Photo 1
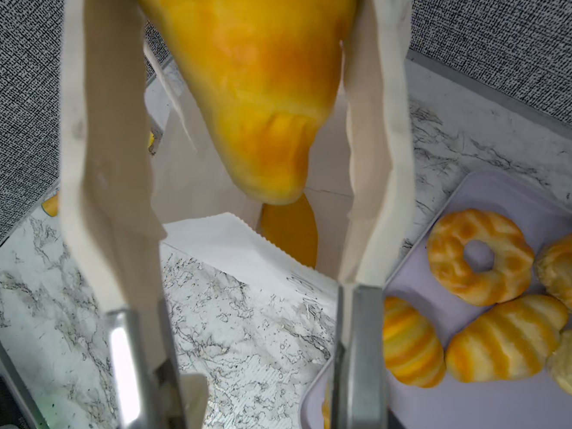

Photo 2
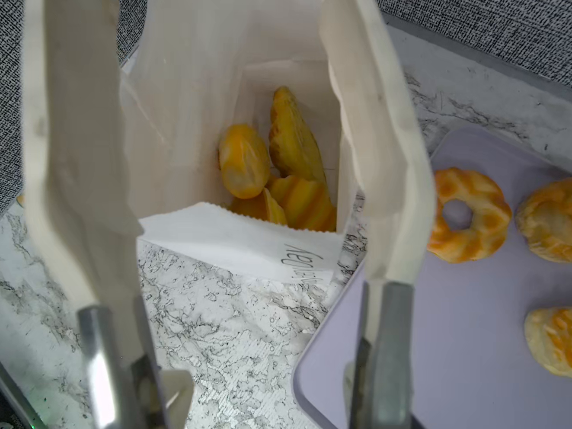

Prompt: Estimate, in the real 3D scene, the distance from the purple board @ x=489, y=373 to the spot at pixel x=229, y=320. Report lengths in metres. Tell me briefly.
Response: Around 0.288 m.

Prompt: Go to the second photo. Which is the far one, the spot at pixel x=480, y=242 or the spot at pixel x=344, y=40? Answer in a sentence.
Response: That's the spot at pixel x=480, y=242.

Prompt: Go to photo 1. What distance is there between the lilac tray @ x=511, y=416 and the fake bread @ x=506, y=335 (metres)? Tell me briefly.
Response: Around 0.082 m, point to point.

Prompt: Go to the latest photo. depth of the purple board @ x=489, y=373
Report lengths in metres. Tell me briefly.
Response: Somewhere near 0.320 m.

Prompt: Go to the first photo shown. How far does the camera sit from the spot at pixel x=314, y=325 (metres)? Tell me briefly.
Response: Approximately 0.364 m.

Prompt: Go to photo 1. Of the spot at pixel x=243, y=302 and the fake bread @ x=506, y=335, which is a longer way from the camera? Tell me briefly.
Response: Looks like the spot at pixel x=243, y=302.

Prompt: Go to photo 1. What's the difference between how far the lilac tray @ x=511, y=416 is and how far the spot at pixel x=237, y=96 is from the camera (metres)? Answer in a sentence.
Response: It's 0.239 m farther away.

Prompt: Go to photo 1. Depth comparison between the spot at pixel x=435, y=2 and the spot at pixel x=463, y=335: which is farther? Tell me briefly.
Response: The spot at pixel x=435, y=2.

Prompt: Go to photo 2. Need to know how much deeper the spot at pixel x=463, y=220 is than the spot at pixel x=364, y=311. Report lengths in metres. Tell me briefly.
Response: by 0.289 m

